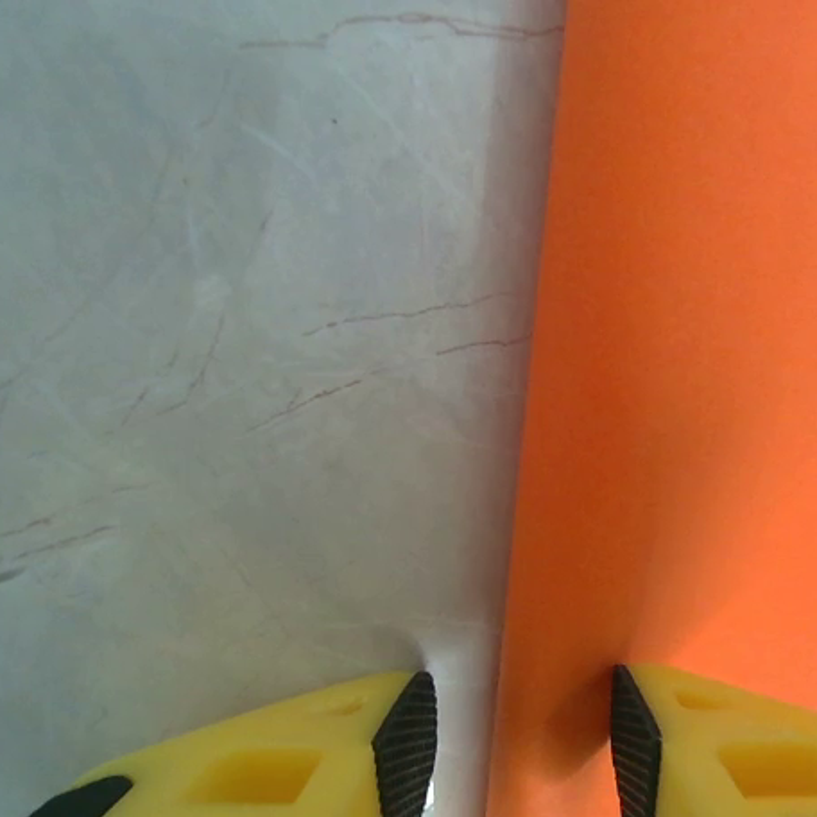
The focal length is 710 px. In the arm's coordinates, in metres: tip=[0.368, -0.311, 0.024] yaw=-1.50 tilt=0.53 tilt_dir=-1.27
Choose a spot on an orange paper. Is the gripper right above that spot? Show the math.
Orange paper: at (792, 183)
Where the gripper would land: (507, 689)
Error right in the image ≈ 0.042 m
Error up in the image ≈ 0.063 m
Image right, in the arm's axes = (cos(yaw), sin(yaw)) = (cos(-1.50), sin(-1.50)) = (0.071, -0.997)
Image up, in the arm's axes = (-sin(yaw), cos(yaw)) = (0.997, 0.071)
Move = error right × image right + error up × image up = 0.042 × (0.071, -0.997) + 0.063 × (0.997, 0.071) = (0.066, -0.037) m
New position = tip + move = (0.368, -0.311) + (0.066, -0.037) = (0.434, -0.348) m
Distance to move = √(0.066² + (-0.037)²) = 0.076 m
Lined up (within 0.02 m)? 0.076 ≥ 0.02, so no
